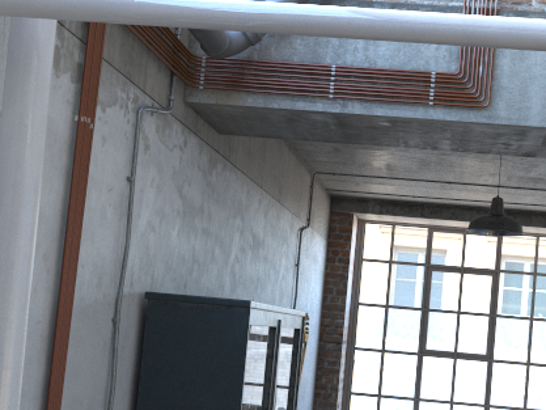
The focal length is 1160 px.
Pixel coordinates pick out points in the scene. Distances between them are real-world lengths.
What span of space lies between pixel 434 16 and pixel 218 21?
648mm

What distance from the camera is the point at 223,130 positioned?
304 inches

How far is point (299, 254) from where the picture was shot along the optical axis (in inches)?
478

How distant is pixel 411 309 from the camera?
611 inches

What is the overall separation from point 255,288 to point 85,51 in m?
5.07

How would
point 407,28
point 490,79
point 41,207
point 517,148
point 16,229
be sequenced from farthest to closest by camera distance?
point 517,148 → point 490,79 → point 41,207 → point 16,229 → point 407,28

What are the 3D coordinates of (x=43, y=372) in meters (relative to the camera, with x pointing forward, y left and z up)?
(4.84, 0.94, -0.69)

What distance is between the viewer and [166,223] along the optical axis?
6.66 m

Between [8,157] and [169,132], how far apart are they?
279 cm

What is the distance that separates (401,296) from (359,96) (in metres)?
9.17

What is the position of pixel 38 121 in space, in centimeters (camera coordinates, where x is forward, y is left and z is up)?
(384, 76, 27)

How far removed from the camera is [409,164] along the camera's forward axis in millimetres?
11601

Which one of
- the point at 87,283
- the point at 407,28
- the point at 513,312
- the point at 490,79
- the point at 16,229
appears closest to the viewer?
the point at 407,28

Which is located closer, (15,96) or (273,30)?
(273,30)

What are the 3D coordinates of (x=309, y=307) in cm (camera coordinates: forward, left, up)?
(1360, -43, -120)

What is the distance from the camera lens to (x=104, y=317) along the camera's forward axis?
5.61 m

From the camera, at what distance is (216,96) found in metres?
6.80

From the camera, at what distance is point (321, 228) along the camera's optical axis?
1416 centimetres

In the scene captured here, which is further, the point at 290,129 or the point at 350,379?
the point at 350,379

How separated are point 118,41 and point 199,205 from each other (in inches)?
83.2

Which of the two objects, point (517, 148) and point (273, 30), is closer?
point (273, 30)

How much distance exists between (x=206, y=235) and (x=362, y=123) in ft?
4.62

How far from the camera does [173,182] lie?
22.1ft
